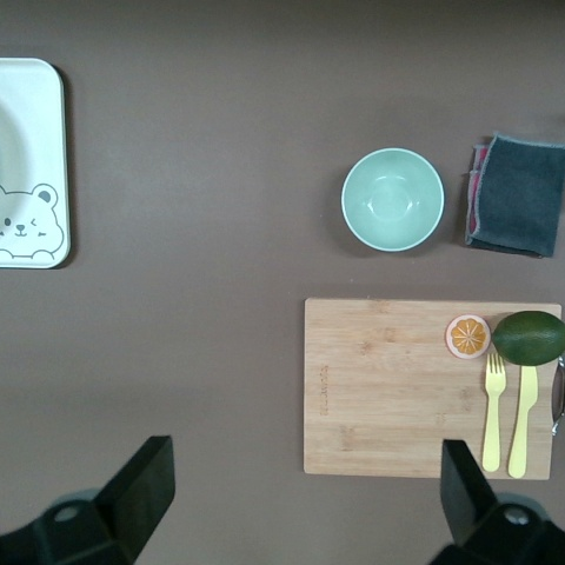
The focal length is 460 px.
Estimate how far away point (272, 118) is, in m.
0.589
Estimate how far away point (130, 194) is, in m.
0.605
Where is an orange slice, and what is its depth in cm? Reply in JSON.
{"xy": [469, 332], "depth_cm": 58.9}
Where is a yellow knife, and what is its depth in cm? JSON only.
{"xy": [529, 379], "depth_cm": 59.2}
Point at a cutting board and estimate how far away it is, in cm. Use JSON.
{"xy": [390, 393], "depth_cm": 60.5}
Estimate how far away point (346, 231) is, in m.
0.599
